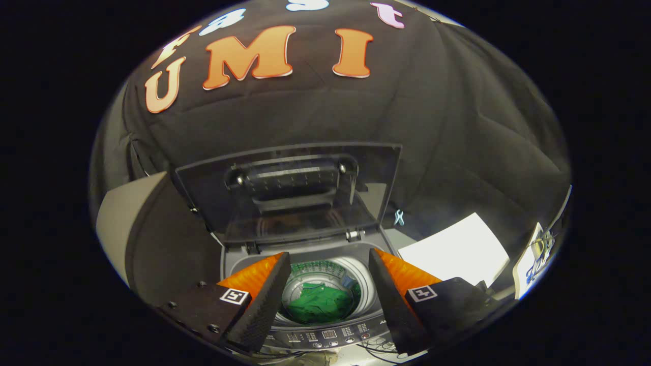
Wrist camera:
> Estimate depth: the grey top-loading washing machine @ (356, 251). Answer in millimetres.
359mm
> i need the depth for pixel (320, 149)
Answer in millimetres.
229mm
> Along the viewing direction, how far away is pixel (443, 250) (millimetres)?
418mm
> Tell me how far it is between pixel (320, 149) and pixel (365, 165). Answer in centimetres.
8.1cm
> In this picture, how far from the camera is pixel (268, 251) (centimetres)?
31.1cm
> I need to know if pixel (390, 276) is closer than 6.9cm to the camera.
no
